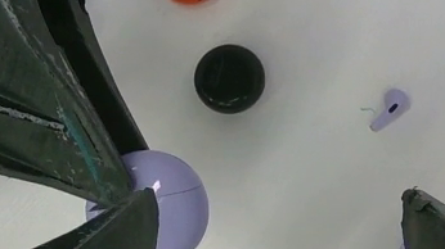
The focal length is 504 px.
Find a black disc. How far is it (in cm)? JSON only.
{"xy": [228, 79], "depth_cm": 33.9}
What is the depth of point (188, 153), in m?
0.349
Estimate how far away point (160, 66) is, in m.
0.365
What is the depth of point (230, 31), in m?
0.368
